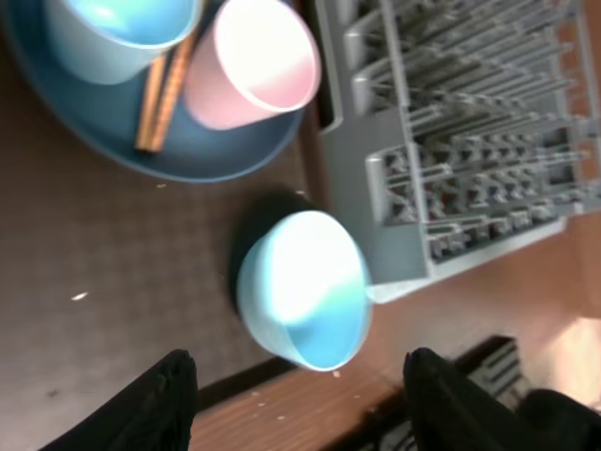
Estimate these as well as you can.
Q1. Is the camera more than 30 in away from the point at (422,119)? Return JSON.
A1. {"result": false}

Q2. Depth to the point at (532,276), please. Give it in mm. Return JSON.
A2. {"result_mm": 660}

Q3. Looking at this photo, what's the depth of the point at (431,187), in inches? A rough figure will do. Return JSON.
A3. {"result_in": 19}

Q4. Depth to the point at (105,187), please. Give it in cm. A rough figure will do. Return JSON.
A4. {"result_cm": 27}

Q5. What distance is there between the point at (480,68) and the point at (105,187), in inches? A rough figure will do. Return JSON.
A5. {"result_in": 20}

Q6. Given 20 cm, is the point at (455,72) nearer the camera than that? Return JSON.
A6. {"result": false}

